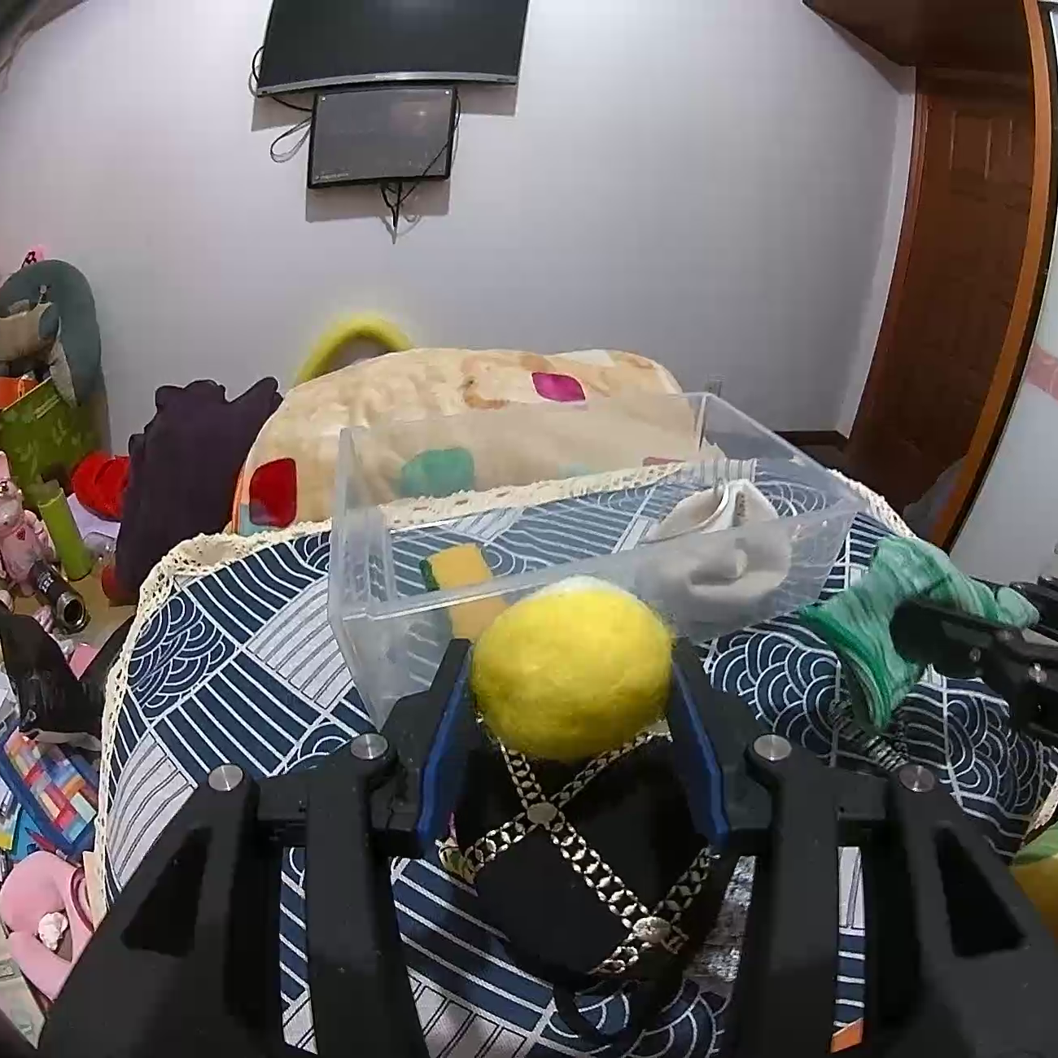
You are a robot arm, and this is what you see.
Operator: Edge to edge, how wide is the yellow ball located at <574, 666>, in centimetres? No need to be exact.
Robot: 5
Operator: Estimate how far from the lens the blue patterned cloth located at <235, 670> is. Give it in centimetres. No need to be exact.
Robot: 21
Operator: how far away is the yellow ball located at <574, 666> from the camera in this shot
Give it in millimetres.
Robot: 100
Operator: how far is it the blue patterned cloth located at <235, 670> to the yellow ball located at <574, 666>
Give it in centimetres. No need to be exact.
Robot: 21
